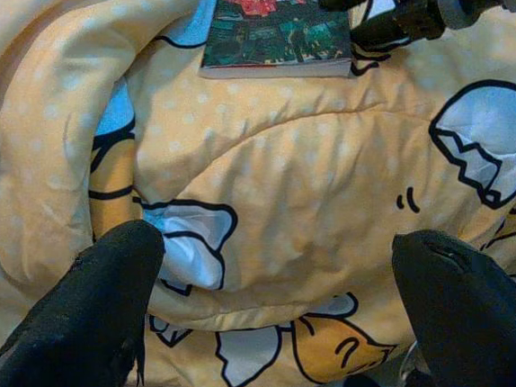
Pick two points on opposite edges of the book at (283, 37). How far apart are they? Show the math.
True size ≈ 12.8 cm
Endpoints: (208, 37), (349, 37)
Size in pixels = 349 - 208 = 141 px
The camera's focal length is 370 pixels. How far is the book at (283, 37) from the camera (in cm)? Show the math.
Distance from the camera = focal length × true size / size in pixels = 370 × 12.8 / 141 = 33.6 cm
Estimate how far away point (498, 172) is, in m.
0.34
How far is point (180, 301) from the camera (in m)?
0.38
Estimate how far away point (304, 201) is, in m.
0.32
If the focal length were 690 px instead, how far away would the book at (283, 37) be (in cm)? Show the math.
Distance from the camera = focal length × true size / size in pixels = 690 × 12.8 / 141 = 62.6 cm
